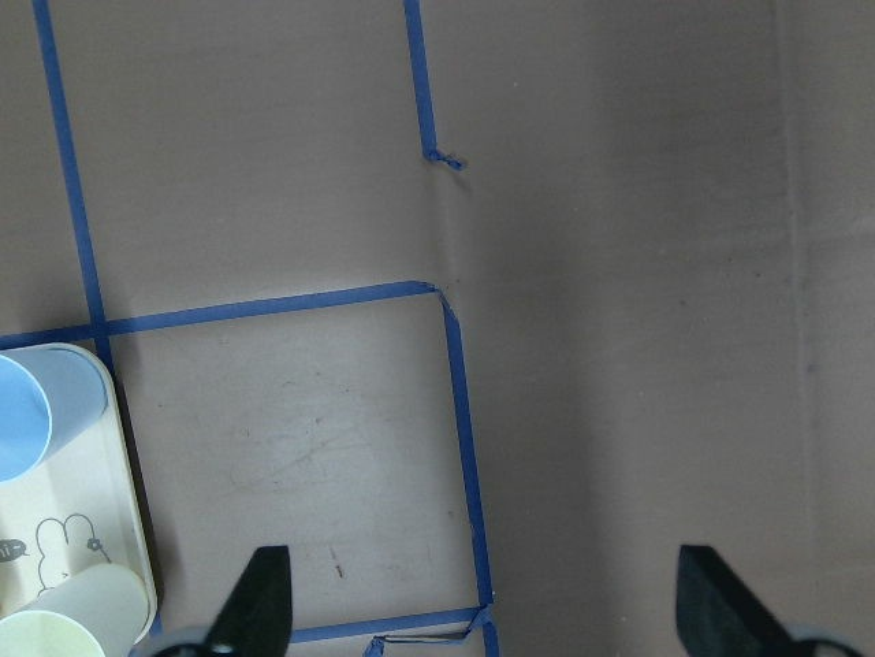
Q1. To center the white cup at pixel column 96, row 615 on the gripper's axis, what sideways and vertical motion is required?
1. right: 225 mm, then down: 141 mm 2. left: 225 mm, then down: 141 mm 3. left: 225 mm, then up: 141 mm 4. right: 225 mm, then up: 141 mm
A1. 2

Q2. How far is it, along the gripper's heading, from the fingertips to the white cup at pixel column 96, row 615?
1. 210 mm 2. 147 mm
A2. 1

